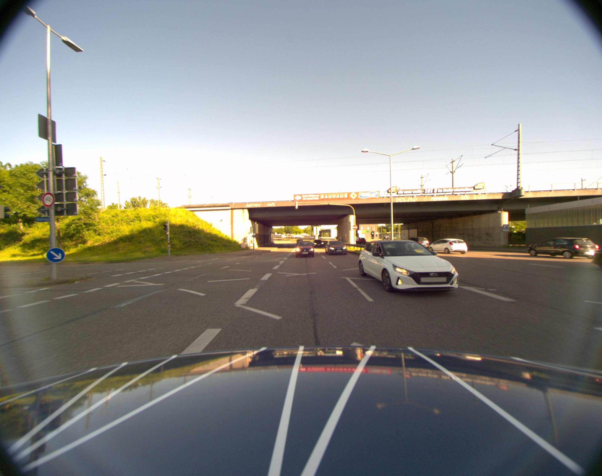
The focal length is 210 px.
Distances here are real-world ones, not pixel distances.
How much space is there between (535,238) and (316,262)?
2784cm

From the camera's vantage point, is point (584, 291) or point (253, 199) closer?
point (584, 291)

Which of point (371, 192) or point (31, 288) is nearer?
point (31, 288)

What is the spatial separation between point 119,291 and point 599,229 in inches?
1395

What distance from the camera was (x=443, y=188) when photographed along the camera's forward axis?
1096 inches

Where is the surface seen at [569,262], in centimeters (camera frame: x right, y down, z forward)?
(1665, 140, 1316)

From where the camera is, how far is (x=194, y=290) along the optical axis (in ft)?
23.3

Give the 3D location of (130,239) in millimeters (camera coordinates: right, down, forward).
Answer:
(-20386, -51, 25062)

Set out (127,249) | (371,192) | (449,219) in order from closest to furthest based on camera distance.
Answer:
(127,249) < (371,192) < (449,219)

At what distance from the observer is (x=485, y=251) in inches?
946

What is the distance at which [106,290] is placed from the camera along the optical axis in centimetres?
742

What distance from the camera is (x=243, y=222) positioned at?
1257 inches

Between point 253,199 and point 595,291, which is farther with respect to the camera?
point 253,199

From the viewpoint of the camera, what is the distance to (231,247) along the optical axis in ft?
91.8

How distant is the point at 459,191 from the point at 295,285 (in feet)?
97.9

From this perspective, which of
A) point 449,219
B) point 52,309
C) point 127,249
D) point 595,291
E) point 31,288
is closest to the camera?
point 52,309

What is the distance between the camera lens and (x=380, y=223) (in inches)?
2203

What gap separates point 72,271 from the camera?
12959 millimetres

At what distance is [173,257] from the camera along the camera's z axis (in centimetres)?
2082

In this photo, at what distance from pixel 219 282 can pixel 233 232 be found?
25.1m

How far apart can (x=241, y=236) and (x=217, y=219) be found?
4.66 m

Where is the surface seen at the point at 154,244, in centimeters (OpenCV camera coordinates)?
(-1677, 44, 2394)

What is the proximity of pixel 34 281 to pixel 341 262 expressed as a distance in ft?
50.5
